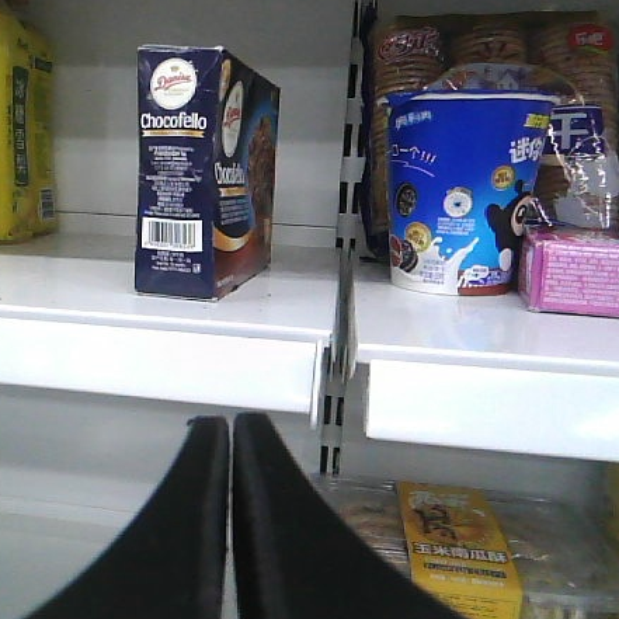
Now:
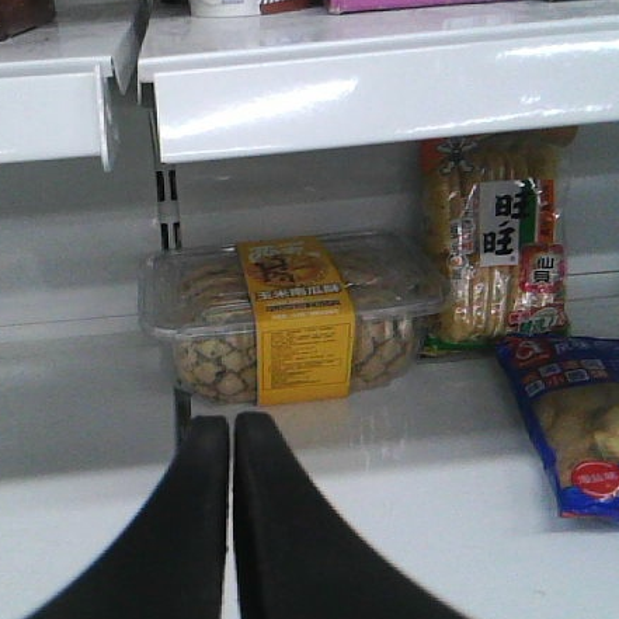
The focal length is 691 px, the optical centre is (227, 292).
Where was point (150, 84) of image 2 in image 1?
[366, 366]
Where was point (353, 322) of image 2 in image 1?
[518, 601]
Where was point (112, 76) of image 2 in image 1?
[329, 347]
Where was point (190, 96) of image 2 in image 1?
[400, 384]
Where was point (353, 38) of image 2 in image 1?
[558, 356]
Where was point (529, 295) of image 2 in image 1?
out of view
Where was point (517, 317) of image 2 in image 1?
out of view
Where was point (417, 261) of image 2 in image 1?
[595, 545]
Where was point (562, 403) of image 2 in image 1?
out of view
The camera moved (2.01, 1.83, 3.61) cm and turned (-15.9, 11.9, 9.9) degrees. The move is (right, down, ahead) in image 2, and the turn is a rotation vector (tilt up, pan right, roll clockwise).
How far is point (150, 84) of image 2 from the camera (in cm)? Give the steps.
Same point in image 1: (366, 366)
Lens distortion: small
Without the rotation = (366, 366) rotated by (15.9, -11.9, -9.9) degrees = (215, 161)
Parallax in y = 161 - 84 = 77 px
Pixels from centre = 161 - 292 = -131 px
Depth = (focal length * move down - pixels from centre * move ahead) / parallax = (691 * 1.83 - (-131) * 3.61) / 77 = (1264.53 - (-472.91)) / 77 = 1737.44 / 77 = 22.6 cm
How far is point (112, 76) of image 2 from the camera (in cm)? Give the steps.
Same point in image 1: (329, 347)
Lens distortion: small
Without the rotation = (329, 347) rotated by (15.9, -11.9, -9.9) degrees = (176, 148)
Parallax in y = 148 - 76 = 72 px
Pixels from centre = 148 - 292 = -144 px
Depth = (focal length * move down - pixels from centre * move ahead) / parallax = (691 * 1.83 - (-144) * 3.61) / 72 = (1264.53 - (-519.84)) / 72 = 1784.37 / 72 = 24.8 cm
